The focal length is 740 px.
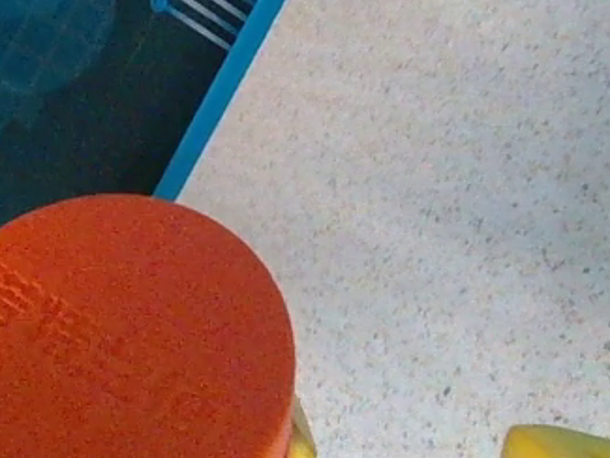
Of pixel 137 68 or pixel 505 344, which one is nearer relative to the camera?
pixel 505 344

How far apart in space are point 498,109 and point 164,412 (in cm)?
40.0

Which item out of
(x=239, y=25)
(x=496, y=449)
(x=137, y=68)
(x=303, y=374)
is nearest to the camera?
(x=496, y=449)

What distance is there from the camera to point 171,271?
101mm

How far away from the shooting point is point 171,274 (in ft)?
0.33

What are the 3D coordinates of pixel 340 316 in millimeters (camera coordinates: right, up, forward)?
(21, -55, 481)

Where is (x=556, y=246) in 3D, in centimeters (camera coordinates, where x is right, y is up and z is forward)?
(12.4, -0.8, 39.0)

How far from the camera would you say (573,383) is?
354 mm

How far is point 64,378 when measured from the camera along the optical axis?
91 millimetres

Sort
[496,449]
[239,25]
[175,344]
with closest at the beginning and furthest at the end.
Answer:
[175,344] → [496,449] → [239,25]

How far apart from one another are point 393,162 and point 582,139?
5.23 inches

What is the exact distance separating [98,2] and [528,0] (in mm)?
419

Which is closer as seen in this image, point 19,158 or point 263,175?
point 263,175

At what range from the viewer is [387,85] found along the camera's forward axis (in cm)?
54.4

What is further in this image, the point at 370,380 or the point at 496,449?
the point at 370,380

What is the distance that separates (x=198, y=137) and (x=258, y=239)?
0.21m

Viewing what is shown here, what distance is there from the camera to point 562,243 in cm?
38.8

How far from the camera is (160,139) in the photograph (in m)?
0.78

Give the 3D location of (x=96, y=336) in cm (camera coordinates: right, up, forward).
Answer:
(-2.7, -1.4, 9.4)

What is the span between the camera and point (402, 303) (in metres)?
0.45

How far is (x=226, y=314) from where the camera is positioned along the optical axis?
0.10 metres

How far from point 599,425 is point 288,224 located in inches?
10.97

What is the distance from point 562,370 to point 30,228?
1.011 ft
